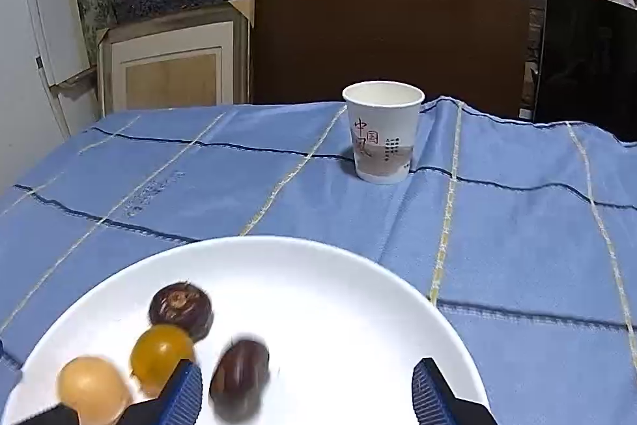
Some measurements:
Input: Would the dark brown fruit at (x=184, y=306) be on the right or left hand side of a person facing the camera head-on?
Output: right
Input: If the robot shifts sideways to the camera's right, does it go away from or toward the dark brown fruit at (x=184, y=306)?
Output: away from
